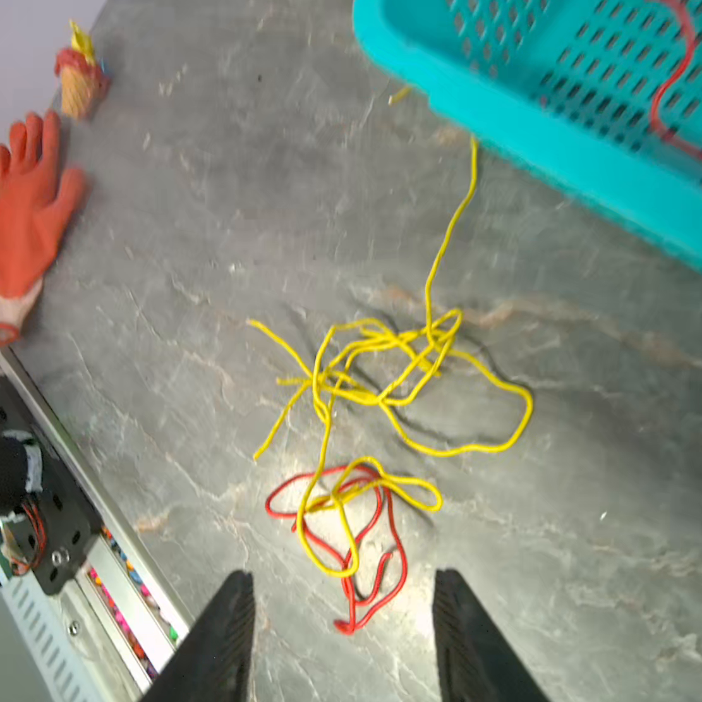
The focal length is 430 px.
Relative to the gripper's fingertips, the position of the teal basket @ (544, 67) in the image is higher.
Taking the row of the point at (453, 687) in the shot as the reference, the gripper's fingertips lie above it.
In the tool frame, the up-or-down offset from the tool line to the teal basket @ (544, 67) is 11.4 cm up.
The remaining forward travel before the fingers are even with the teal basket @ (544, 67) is 22.5 cm.
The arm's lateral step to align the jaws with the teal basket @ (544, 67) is 12.0 cm to the right.
